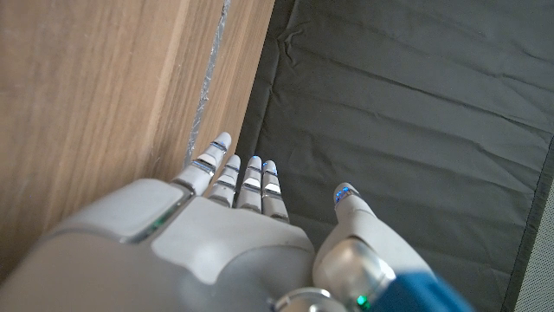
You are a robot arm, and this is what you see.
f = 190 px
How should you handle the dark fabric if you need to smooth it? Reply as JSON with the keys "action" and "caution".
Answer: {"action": "press lightly with open fingers and sweep outward", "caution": "avoid snagging the cloth in your finger joints"}
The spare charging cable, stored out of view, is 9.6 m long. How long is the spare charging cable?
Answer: 9.6 m
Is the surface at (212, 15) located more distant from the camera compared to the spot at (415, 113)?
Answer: No
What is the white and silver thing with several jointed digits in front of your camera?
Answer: It is your own robotic hand.
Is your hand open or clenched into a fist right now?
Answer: Open, not clenched
